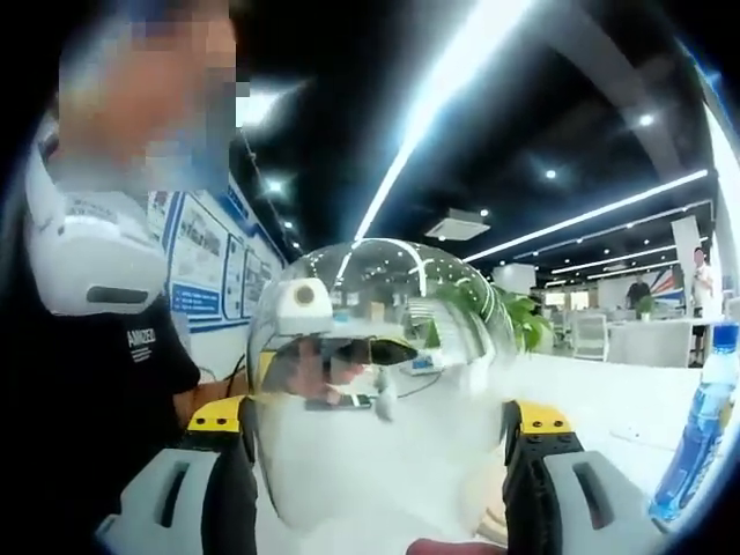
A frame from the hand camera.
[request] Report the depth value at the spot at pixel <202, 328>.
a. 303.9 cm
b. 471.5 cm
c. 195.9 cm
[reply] c
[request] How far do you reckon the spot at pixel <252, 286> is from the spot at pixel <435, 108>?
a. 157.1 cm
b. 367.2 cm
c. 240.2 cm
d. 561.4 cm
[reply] b
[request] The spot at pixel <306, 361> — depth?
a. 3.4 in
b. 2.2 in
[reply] a
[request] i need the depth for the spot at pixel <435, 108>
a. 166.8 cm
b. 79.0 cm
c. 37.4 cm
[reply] a
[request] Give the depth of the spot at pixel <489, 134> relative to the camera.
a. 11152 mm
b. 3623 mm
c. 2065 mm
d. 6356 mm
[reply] c
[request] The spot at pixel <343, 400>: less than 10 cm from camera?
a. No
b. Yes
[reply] b
